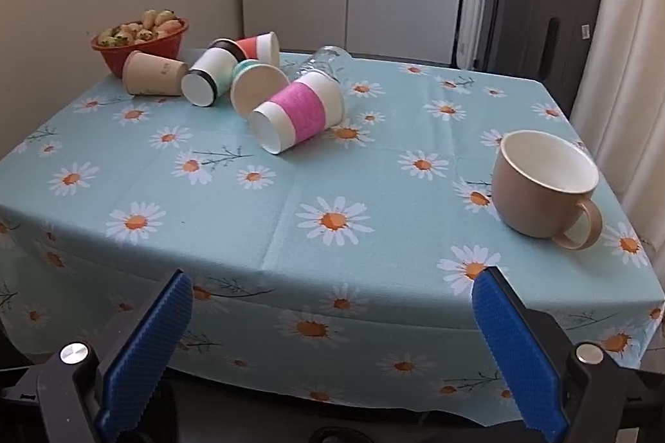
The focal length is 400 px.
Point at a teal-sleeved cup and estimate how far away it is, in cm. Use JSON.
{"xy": [259, 85], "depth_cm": 47.7}
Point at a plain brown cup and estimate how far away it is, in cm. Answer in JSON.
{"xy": [155, 74], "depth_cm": 53.2}
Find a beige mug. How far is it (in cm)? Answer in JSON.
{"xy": [550, 193], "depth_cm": 28.6}
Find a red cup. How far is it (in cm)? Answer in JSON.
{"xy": [261, 47], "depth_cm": 57.7}
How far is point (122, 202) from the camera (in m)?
0.36
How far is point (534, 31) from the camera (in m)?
1.15
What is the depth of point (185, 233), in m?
0.33
